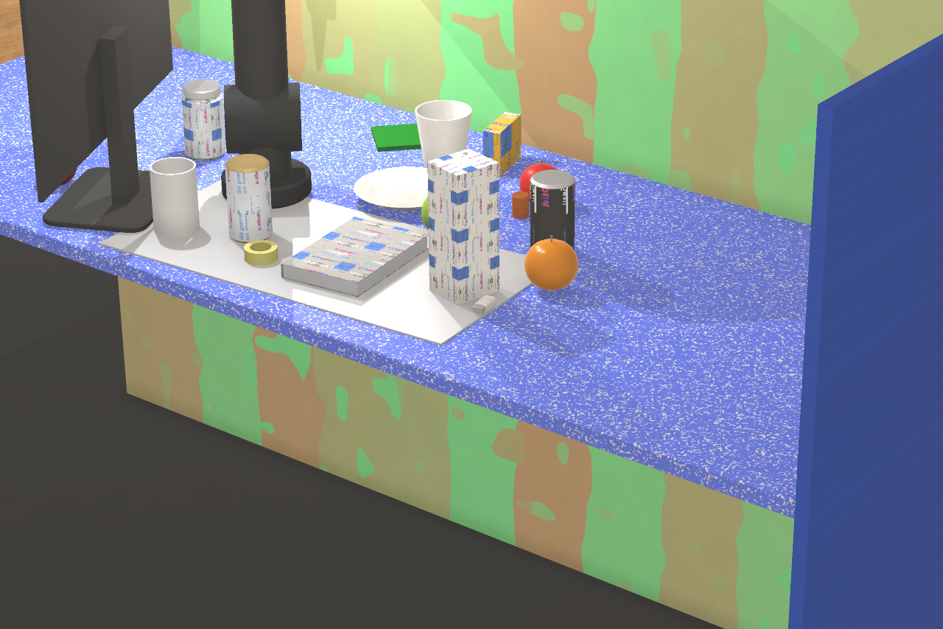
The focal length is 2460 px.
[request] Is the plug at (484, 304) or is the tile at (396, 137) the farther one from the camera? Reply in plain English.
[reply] Measured from the camera, the farther of the plug at (484, 304) and the tile at (396, 137) is the tile.
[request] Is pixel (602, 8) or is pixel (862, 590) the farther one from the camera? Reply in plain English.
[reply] Measured from the camera, the farther of pixel (602, 8) and pixel (862, 590) is pixel (602, 8).
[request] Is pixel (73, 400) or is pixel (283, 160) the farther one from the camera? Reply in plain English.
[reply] Measured from the camera, the farther of pixel (73, 400) and pixel (283, 160) is pixel (73, 400).
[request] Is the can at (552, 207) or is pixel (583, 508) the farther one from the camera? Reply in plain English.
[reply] Measured from the camera, the farther of the can at (552, 207) and pixel (583, 508) is pixel (583, 508).
